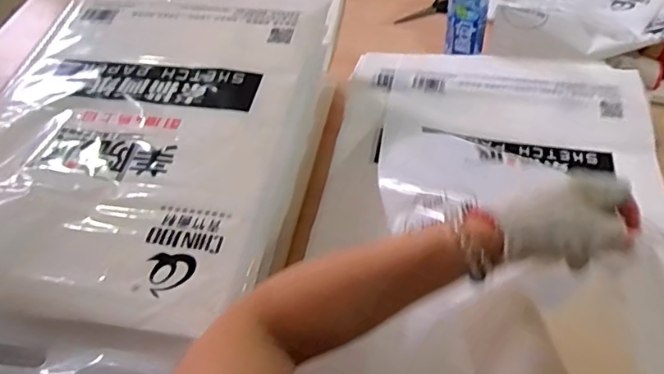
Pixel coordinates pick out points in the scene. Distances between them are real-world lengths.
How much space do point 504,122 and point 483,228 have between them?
1.499 feet

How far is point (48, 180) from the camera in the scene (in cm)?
60.3

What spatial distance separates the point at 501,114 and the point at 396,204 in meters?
0.315

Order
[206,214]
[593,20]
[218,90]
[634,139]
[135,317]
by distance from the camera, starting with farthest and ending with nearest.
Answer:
[593,20] → [634,139] → [218,90] → [206,214] → [135,317]

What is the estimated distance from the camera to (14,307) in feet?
1.753

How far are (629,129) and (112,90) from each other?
71.6 cm

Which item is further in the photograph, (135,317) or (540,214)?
(135,317)

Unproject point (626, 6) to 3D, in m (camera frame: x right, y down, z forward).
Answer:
(0.552, -0.337, 0.962)

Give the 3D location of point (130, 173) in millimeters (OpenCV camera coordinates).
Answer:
(-221, -16, 605)

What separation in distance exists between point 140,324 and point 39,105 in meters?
0.343

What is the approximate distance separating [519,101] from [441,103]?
0.395 feet

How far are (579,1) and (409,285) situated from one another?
823 millimetres

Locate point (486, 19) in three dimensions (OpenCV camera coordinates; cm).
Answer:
(27.2, -29.4, 91.3)

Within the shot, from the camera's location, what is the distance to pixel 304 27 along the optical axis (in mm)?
744

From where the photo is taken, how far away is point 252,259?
59.3 centimetres

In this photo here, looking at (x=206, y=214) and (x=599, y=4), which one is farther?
(x=599, y=4)

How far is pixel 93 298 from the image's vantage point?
524 mm

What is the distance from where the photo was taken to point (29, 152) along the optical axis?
0.632 m

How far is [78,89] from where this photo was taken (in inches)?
27.21

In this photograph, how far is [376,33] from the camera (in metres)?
1.035

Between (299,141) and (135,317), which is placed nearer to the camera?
(135,317)

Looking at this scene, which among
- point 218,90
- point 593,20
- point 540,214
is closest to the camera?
point 540,214

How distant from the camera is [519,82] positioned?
2.754 feet
